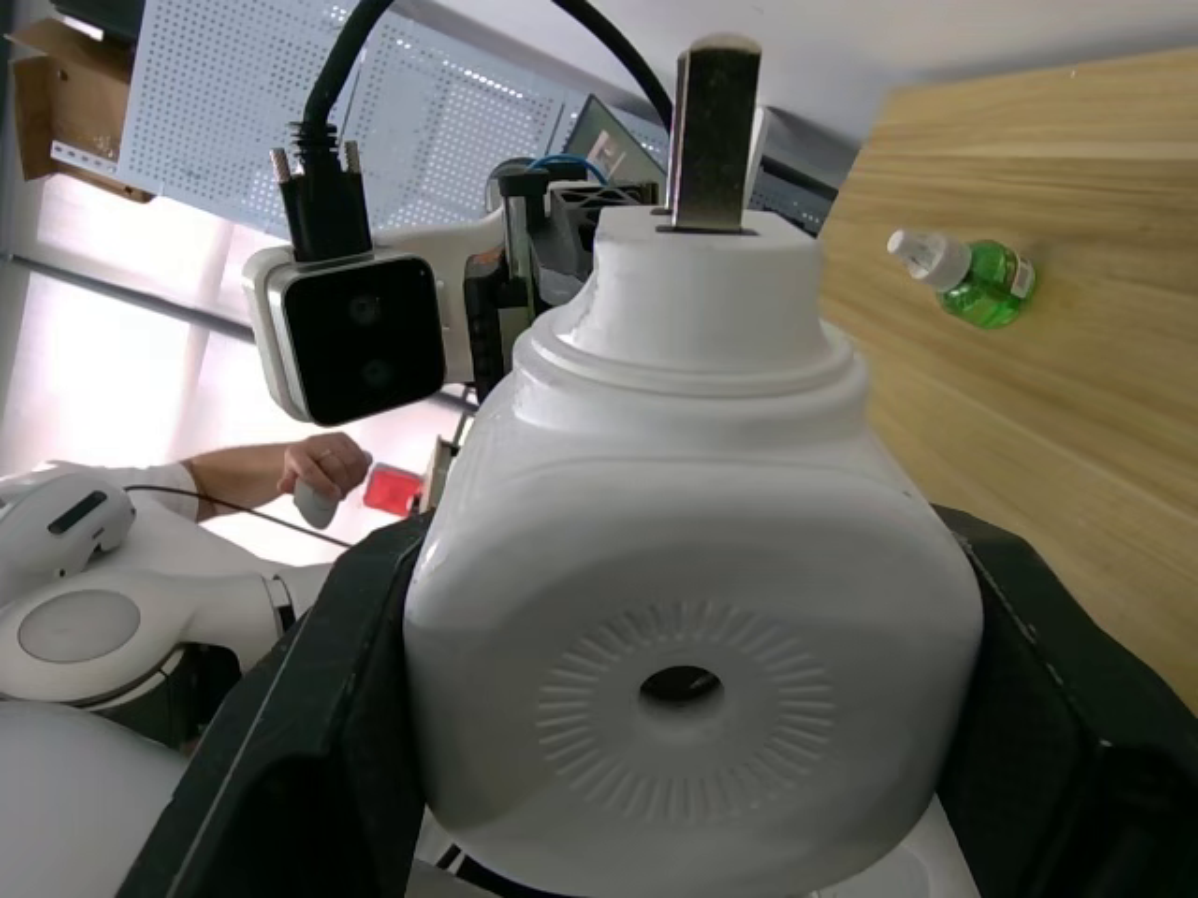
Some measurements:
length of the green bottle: 0.084m
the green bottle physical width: 0.039m
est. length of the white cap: 0.045m
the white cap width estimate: 0.027m
